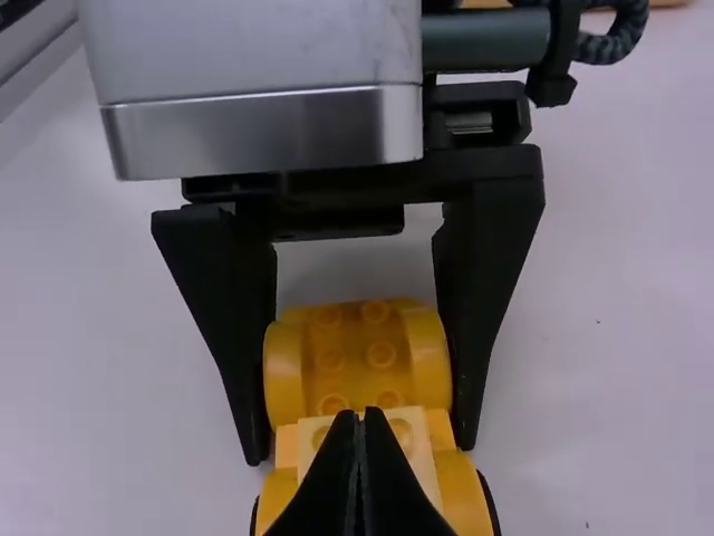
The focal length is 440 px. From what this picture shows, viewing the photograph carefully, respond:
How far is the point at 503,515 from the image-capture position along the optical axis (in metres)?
0.128

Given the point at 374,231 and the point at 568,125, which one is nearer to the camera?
the point at 374,231

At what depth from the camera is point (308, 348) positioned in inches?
5.29

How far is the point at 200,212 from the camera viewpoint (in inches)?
4.43

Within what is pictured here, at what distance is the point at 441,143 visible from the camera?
11.2 cm

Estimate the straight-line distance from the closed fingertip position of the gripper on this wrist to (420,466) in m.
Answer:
0.019

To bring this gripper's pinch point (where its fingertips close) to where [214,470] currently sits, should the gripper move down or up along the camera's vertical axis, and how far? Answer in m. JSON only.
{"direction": "down", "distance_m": 0.029}

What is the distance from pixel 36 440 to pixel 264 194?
12.1cm

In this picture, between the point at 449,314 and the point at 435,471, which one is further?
the point at 449,314

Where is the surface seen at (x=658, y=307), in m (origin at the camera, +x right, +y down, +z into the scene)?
(0.118, 0.014, 0.170)

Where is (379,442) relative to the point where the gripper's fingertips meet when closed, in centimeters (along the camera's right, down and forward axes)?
(0.3, -0.6, -2.0)

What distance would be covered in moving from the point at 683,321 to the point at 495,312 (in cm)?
9.8

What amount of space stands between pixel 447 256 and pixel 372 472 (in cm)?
9.0

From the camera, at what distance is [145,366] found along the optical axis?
16.8 cm

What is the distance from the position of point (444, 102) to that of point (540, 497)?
11.8 cm

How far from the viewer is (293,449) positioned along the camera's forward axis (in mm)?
120

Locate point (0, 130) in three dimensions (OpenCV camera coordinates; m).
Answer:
(-0.240, -0.096, 0.290)

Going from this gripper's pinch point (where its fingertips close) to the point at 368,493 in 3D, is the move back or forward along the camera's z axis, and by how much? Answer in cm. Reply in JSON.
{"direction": "back", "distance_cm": 3.4}

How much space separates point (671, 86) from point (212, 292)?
12.17 inches

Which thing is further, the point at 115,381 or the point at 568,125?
the point at 568,125

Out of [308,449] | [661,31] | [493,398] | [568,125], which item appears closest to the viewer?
[308,449]

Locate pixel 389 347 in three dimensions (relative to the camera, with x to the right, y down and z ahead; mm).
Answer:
(10, 23, 134)

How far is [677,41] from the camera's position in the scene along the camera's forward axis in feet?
1.024

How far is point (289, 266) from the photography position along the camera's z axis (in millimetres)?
197

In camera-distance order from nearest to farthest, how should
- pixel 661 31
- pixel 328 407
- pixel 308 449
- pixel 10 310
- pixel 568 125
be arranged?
pixel 308 449, pixel 328 407, pixel 10 310, pixel 568 125, pixel 661 31

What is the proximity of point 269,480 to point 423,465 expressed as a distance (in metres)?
0.040

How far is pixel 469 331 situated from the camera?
0.121 m
